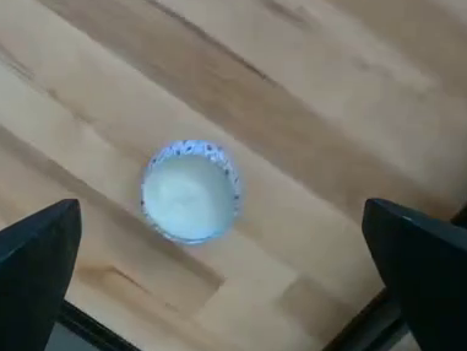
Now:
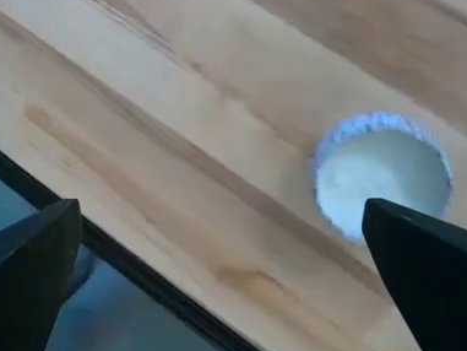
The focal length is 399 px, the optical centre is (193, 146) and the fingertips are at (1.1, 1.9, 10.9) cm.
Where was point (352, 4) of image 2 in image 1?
[175, 50]
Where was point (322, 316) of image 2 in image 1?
[163, 301]
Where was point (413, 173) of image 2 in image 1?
[212, 188]
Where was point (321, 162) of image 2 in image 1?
[145, 179]
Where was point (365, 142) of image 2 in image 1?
[176, 165]
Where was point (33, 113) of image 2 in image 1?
out of view
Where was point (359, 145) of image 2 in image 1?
[172, 167]
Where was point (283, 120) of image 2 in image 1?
[126, 142]
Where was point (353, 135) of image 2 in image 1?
[167, 159]
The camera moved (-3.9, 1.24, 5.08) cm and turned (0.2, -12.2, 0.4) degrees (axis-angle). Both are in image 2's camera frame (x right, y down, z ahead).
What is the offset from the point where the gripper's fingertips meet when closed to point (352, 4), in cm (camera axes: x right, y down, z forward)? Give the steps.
Same point in image 1: (175, 50)
Lens distortion: small
With the camera's turn undone = (175, 50) rotated by (-0.2, 12.2, -0.4) degrees = (260, 50)
Parallax in x = 260 − 352 = -92 px
Pixels from centre = 260 − 193 = 67 px
Depth = (focal length × move right − pixels from centre × move ahead) ÷ parallax = (399 × (-3.9) − 67 × 5.08) ÷ (-92) = (-1556.1 − 340.36) ÷ (-92) = -1896.46 ÷ (-92) = 20.6 cm
Right of the camera = (x − centre x) × depth ÷ focal length = (352 − 193) × 20.6 ÷ 399 = 8.2 cm
Down from the camera = (y − centre y) × depth ÷ focal length = (4 − 146) × 20.6 ÷ 399 = -7.3 cm
From the fingertips = (right, down, depth) − fingertips = (8.2, -7.3, 20.6) − (1.1, 1.9, 10.9) = (7.1, -9.2, 9.7) cm
Between the fingers? no
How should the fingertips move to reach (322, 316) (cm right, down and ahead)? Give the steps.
Same point in image 1: (163, 301)
Lens distortion: small
With the camera's turn undone = (163, 301) rotated by (-0.2, 12.2, -0.4) degrees = (249, 304)
Parallax in x = 249 − 322 = -73 px
Pixels from centre = 249 − 193 = 56 px
Depth = (focal length × move right − pixels from centre × move ahead) ÷ parallax = (399 × (-3.9) − 56 × 5.08) ÷ (-73) = (-1556.1 − 284.48) ÷ (-73) = -1840.58 ÷ (-73) = 25.2 cm
Right of the camera = (x − centre x) × depth ÷ focal length = (322 − 193) × 25.2 ÷ 399 = 8.1 cm
Down from the camera = (y − centre y) × depth ÷ focal length = (316 − 146) × 25.2 ÷ 399 = 10.7 cm
From the fingertips = (right, down, depth) − fingertips = (8.1, 10.7, 25.2) − (1.1, 1.9, 10.9) = (7.0, 8.8, 14.3) cm
Between the fingers? no
